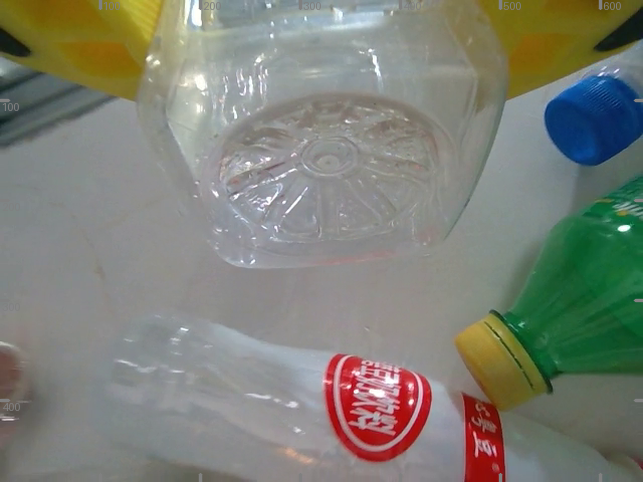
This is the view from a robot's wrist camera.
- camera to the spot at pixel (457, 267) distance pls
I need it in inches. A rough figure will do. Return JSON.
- {"value_in": 7}
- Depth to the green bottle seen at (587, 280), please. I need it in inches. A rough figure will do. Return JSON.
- {"value_in": 5}
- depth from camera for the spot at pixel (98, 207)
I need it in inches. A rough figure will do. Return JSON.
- {"value_in": 10}
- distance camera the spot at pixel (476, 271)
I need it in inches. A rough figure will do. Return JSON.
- {"value_in": 7}
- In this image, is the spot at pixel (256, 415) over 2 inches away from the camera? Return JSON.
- {"value": true}
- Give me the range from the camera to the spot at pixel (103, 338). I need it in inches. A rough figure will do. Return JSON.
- {"value_in": 9}
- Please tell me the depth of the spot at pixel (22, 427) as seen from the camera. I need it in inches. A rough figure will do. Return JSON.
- {"value_in": 9}
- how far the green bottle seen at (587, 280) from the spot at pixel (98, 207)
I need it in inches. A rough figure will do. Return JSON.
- {"value_in": 10}
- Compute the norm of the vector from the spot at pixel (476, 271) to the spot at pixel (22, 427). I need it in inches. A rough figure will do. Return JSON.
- {"value_in": 10}
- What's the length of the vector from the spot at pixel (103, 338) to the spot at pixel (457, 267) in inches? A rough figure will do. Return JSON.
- {"value_in": 8}
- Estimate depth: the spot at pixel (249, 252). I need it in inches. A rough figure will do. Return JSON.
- {"value_in": 8}
